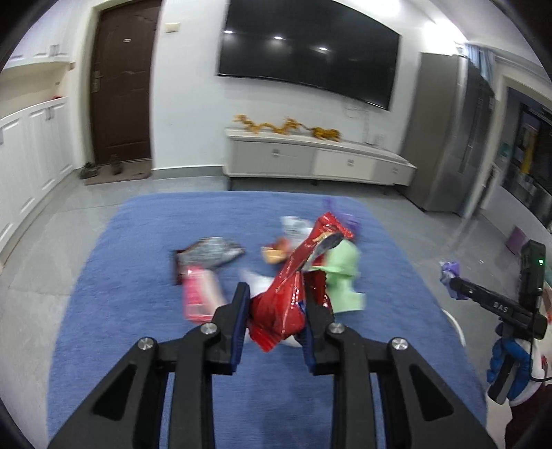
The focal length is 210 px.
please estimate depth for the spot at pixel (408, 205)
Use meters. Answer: Around 1.82 m.
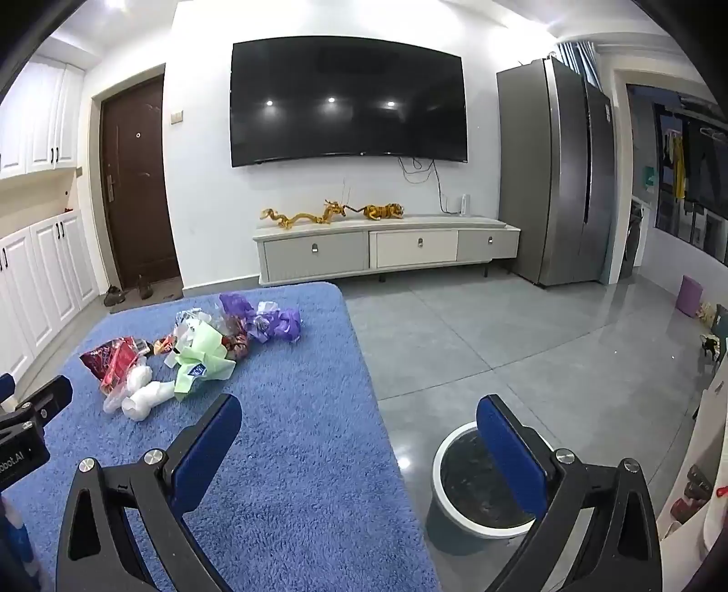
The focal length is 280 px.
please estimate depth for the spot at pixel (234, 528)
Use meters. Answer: Around 0.15 m.
